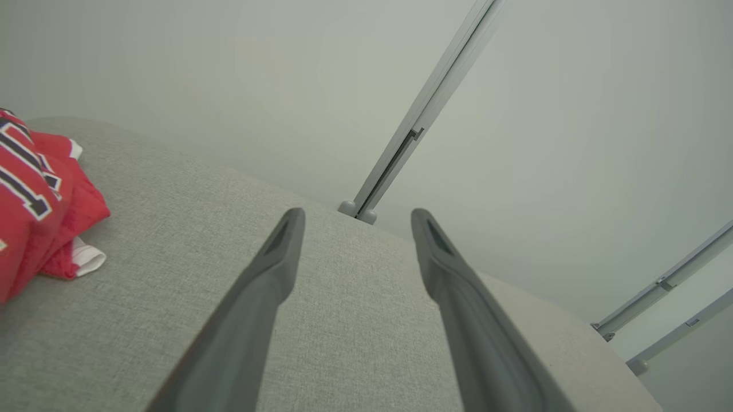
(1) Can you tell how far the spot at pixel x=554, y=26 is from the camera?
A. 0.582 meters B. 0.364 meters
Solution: A.
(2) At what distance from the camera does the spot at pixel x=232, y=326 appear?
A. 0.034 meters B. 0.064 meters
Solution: B.
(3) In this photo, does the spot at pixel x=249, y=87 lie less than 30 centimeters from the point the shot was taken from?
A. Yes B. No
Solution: B.
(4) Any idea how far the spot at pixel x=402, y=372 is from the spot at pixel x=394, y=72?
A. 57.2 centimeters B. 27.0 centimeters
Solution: A.
